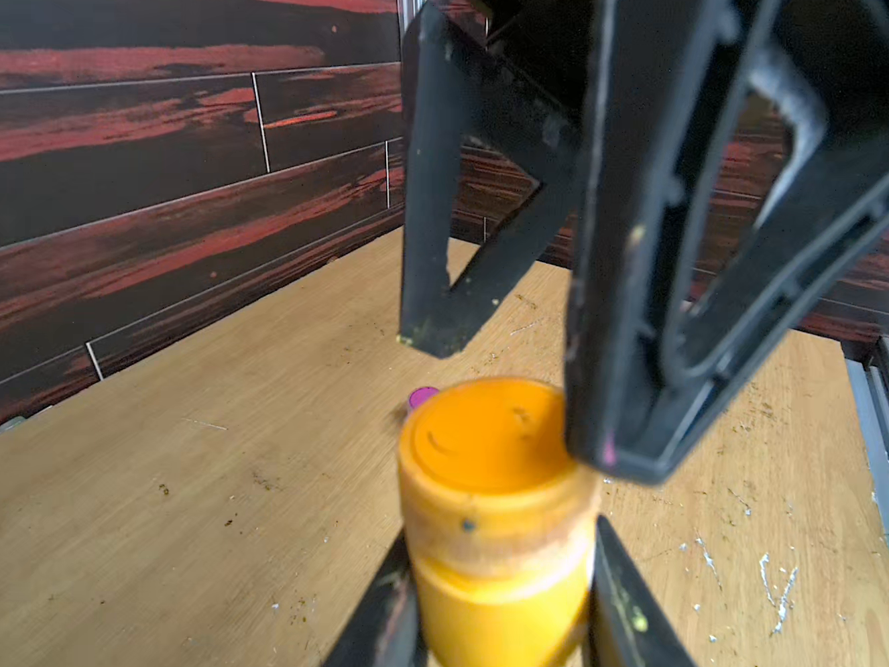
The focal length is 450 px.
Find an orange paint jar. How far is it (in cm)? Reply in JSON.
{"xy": [500, 611], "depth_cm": 6.6}
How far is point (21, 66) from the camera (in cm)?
35.0
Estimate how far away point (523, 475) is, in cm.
6.5
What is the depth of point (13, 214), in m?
0.369
